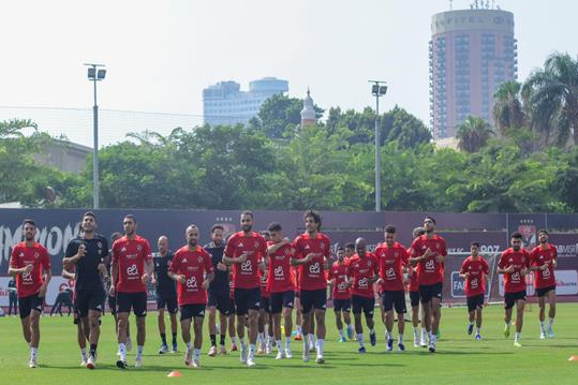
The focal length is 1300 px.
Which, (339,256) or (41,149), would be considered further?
(41,149)

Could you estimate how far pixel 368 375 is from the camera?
1983 cm

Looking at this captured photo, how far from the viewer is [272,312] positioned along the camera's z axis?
22.8m

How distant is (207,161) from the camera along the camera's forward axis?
77.6 m

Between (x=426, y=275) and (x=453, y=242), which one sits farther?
(x=453, y=242)

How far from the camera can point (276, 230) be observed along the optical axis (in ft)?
72.9

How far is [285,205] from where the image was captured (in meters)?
79.8

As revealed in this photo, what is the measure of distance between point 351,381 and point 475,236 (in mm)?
40041

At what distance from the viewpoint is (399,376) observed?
64.2 ft

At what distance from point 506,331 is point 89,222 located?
1237 cm

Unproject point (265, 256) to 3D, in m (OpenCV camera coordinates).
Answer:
(-0.41, 1.12, 22.70)

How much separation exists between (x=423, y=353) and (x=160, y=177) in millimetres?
51772

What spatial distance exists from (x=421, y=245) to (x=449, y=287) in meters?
29.9

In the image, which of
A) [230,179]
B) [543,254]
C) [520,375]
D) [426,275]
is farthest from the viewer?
[230,179]

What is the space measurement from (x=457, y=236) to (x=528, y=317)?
49.8 feet

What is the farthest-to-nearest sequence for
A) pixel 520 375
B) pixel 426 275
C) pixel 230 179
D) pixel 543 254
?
pixel 230 179, pixel 543 254, pixel 426 275, pixel 520 375

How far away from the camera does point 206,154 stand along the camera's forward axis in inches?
3050

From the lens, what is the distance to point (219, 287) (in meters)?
24.7

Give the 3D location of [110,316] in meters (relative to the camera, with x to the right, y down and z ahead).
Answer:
(-6.43, 4.49, 46.81)

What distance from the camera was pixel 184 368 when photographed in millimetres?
21353

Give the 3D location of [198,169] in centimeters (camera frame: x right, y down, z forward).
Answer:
(-532, -133, 7665)

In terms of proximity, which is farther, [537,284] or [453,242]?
[453,242]

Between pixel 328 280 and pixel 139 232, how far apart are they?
70.8 feet
